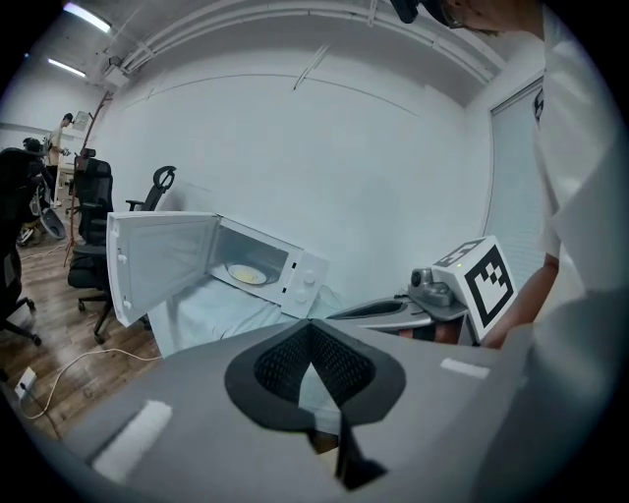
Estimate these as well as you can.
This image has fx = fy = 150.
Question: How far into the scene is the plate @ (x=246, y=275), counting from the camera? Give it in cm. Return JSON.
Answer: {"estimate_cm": 53.6}

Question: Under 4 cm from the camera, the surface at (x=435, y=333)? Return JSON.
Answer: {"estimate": false}

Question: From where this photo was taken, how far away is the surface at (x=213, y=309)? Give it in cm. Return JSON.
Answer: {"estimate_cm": 37.5}

